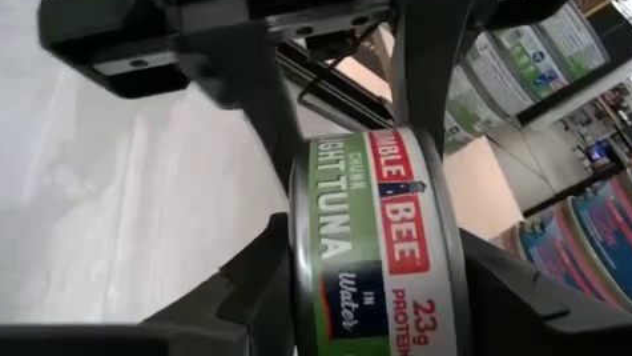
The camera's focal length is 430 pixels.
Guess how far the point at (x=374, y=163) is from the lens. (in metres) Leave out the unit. 0.099
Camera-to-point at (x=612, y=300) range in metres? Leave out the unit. 0.274
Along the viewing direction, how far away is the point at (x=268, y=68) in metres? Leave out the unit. 0.133
